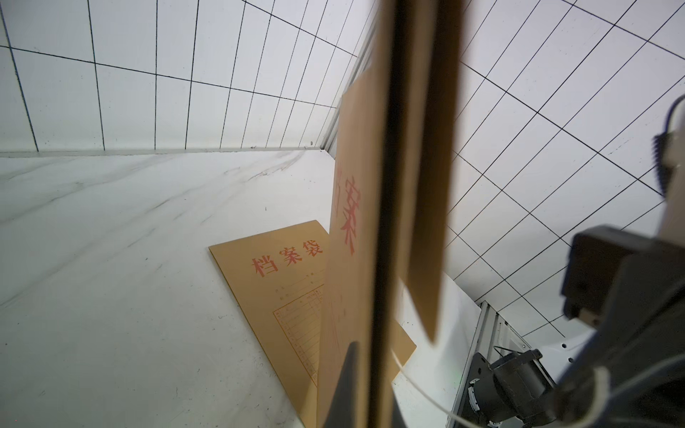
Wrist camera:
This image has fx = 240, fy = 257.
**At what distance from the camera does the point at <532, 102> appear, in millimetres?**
537 millimetres

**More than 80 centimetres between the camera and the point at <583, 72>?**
No

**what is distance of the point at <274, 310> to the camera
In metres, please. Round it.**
0.38 metres

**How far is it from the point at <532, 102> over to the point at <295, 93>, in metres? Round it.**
0.58 metres

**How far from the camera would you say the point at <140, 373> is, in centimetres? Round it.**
26 centimetres

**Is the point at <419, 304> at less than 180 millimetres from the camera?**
Yes

